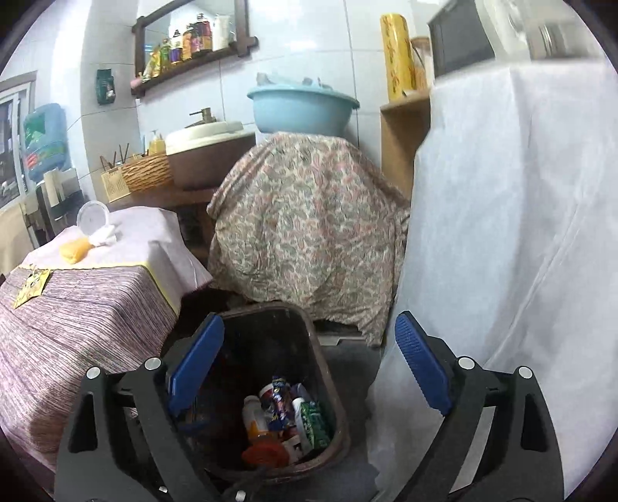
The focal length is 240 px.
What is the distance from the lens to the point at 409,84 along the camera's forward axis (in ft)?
1.972

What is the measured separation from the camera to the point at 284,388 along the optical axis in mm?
482

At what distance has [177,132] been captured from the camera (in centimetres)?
55.4

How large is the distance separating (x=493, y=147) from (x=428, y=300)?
7.43 inches

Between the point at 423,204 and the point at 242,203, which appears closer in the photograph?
the point at 423,204

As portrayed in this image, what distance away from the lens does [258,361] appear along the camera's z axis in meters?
0.487

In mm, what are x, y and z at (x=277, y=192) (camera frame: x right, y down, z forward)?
(-83, -149, 603)

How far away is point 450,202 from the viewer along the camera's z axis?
8.90 inches

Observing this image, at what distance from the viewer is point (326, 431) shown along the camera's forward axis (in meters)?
0.364

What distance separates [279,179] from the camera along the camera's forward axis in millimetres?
587

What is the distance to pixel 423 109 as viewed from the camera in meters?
0.536

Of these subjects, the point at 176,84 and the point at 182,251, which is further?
the point at 176,84

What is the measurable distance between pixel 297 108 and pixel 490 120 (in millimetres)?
525

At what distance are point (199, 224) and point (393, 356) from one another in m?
0.699

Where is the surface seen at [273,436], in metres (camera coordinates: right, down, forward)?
(-0.072, 0.378, 0.367)

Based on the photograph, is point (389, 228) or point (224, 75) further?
point (224, 75)

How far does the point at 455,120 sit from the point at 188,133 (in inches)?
25.26
